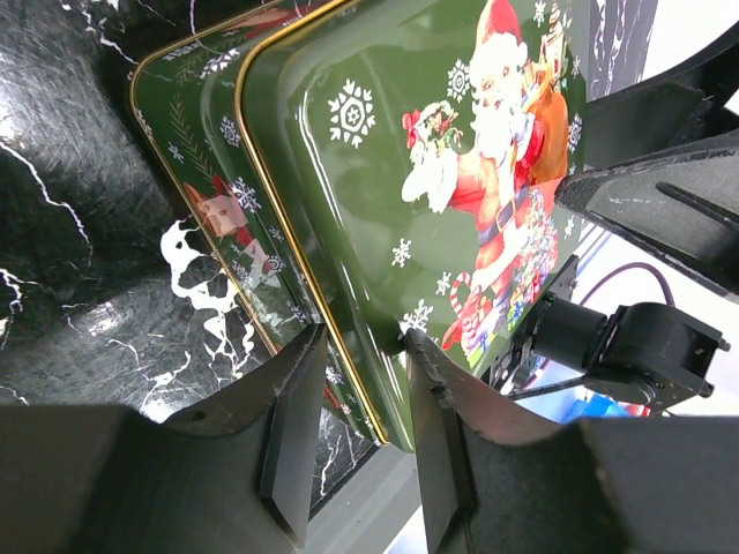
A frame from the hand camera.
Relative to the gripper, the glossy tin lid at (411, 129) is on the right.
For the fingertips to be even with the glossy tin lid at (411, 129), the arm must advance 28mm.
